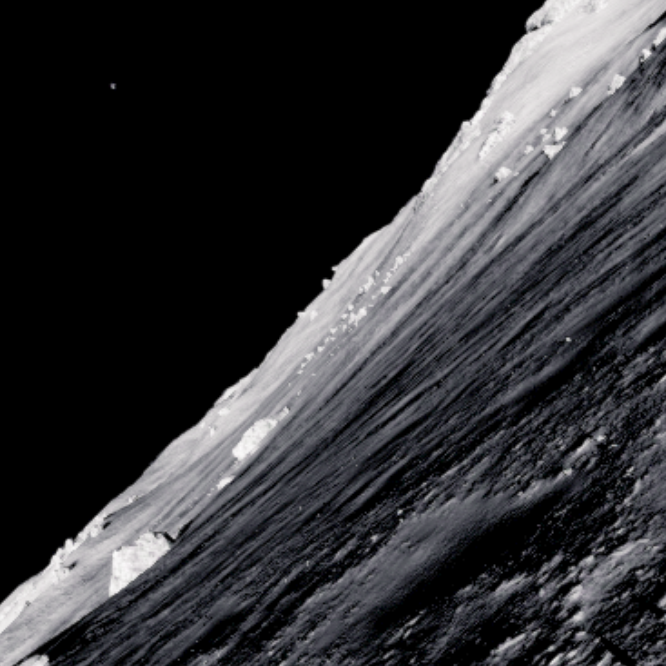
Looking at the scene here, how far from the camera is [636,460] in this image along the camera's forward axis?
2732mm

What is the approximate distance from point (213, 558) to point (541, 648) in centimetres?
1222

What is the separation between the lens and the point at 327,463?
12744 millimetres

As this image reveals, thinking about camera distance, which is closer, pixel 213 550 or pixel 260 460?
pixel 213 550

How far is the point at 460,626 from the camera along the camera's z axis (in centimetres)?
247

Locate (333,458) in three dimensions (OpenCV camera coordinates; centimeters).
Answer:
(-2, 290, 1289)

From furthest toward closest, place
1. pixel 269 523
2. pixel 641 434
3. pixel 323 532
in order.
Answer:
pixel 269 523
pixel 323 532
pixel 641 434

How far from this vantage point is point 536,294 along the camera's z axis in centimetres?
1169

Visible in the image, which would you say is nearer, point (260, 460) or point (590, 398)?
point (590, 398)

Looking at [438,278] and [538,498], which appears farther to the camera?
[438,278]

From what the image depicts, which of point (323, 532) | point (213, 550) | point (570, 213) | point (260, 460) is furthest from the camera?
point (260, 460)

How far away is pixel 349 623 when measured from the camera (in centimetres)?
340

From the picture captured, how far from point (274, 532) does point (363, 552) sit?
16.7ft

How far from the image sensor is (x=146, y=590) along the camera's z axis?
17.6m

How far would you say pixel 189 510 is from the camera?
6838 centimetres

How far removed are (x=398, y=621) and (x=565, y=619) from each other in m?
1.17

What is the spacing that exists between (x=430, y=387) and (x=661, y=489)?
8.80m

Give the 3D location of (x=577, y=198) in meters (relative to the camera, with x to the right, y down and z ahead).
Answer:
(9.73, -5.10, 25.08)

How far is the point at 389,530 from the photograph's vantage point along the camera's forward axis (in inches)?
179

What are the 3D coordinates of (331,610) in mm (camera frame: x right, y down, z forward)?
(-13, 1963, 3840)

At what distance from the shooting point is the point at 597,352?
4.94 meters

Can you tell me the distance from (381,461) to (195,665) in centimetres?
359

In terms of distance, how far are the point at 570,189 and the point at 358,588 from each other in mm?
32608
